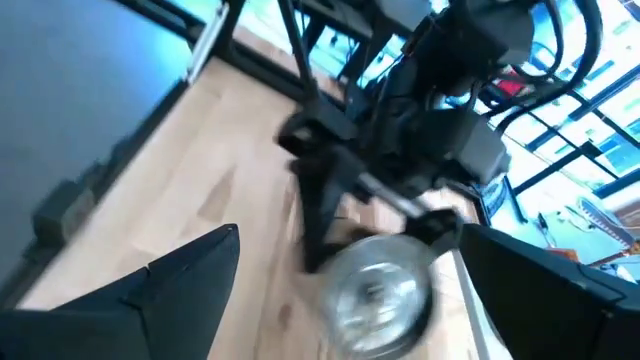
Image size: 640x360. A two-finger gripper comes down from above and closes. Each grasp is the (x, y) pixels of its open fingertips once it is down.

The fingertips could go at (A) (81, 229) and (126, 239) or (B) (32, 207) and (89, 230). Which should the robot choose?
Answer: B

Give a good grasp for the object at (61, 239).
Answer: [[17, 210], [112, 198]]

